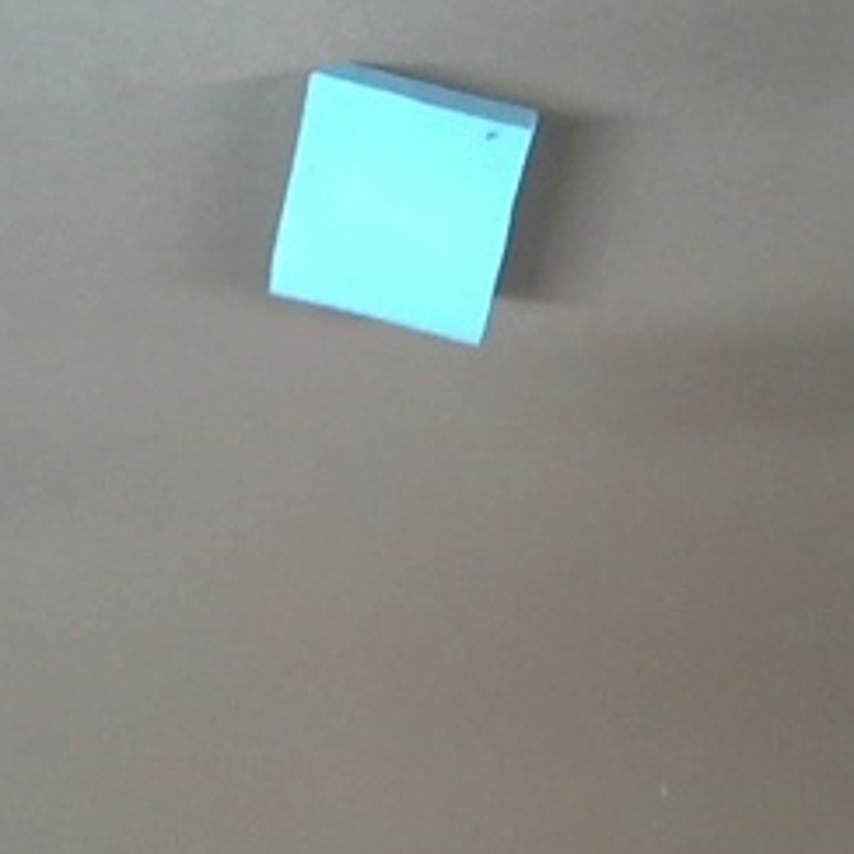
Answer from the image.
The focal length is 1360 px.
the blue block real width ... 6 cm
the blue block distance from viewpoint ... 35 cm
